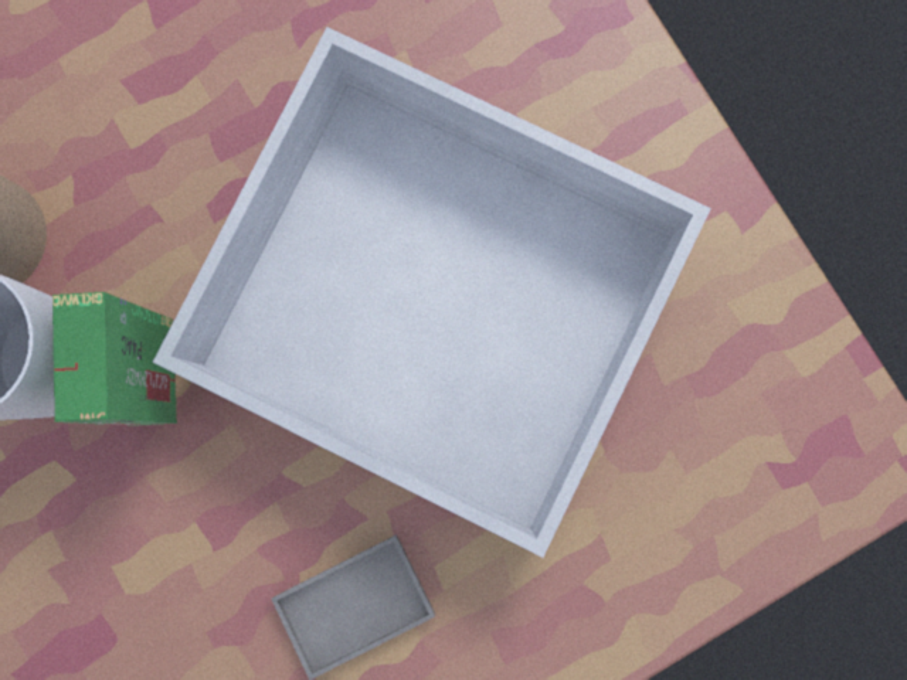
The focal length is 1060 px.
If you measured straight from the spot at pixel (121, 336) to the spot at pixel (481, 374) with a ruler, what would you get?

20.4 centimetres

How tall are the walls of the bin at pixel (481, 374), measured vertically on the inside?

6.9 centimetres

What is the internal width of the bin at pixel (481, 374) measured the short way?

18.8 centimetres

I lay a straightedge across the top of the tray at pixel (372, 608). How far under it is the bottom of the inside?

0.8 centimetres

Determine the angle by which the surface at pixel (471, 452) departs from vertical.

90 degrees

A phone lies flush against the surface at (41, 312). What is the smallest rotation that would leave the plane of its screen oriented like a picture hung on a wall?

1 degree

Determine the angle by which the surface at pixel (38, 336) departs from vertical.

0 degrees

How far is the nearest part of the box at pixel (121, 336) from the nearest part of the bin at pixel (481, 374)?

1.0 centimetres

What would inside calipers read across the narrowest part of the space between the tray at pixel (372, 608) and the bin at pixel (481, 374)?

3.1 centimetres

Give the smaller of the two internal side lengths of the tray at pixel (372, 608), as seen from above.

4.6 centimetres

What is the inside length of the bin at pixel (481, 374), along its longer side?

21.3 centimetres

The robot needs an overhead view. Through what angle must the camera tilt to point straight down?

6 degrees

